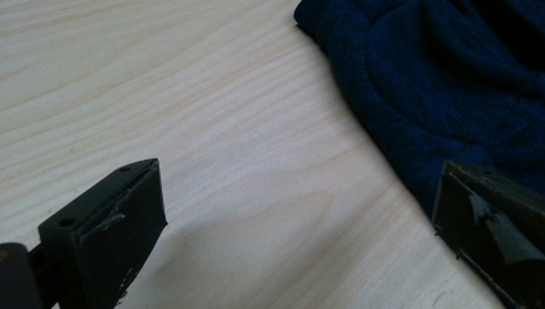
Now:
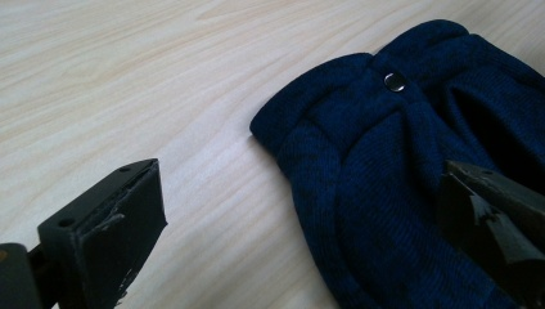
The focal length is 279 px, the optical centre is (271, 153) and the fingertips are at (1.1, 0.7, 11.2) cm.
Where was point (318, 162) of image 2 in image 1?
[351, 18]
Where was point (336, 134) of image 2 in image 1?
[365, 4]
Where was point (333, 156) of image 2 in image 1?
[363, 16]
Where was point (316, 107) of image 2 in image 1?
out of view
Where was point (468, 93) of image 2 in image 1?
out of view
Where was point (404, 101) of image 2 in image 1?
out of view
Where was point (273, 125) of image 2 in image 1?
[313, 5]
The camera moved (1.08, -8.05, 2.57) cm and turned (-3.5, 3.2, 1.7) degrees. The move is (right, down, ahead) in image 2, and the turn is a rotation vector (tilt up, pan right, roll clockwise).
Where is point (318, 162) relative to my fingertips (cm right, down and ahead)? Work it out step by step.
Same point in image 1: (351, 18)
Lens distortion: small
Without the rotation = (351, 18) rotated by (3.5, -3.2, -1.7) degrees = (332, -4)
Parallax in y = -4 - 162 = -166 px
Pixels from centre = -4 - 153 = -157 px
Depth = (focal length * move down - pixels from centre * move ahead) / parallax = (279 * (-8.05) - (-157) * 2.57) / (-166) = (-2245.95 - (-403.49)) / (-166) = -1842.46 / (-166) = 11.1 cm
Right of the camera = (x - centre x) * depth / focal length = (318 - 271) * 11.1 / 279 = 1.9 cm
Down from the camera = (y - centre y) * depth / focal length = (162 - 153) * 11.1 / 279 = 0.4 cm
Offset = (right, down, depth) - fingertips = (1.9, 0.4, 11.1) - (1.1, 0.7, 11.2) = (0.8, -0.3, -0.1) cm
If I closed now, would that point be between the fingertips? yes
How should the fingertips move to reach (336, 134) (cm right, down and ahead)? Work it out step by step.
Same point in image 1: (365, 4)
Lens distortion: small
Without the rotation = (365, 4) rotated by (3.5, -3.2, -1.7) degrees = (346, -18)
Parallax in y = -18 - 134 = -152 px
Pixels from centre = -18 - 153 = -171 px
Depth = (focal length * move down - pixels from centre * move ahead) / parallax = (279 * (-8.05) - (-171) * 2.57) / (-152) = (-2245.95 - (-439.47)) / (-152) = -1806.48 / (-152) = 11.9 cm
Right of the camera = (x - centre x) * depth / focal length = (336 - 271) * 11.9 / 279 = 2.8 cm
Down from the camera = (y - centre y) * depth / focal length = (134 - 153) * 11.9 / 279 = -0.8 cm
Offset = (right, down, depth) - fingertips = (2.8, -0.8, 11.9) - (1.1, 0.7, 11.2) = (1.7, -1.5, 0.7) cm
If I closed now, would that point be between the fingertips? maybe
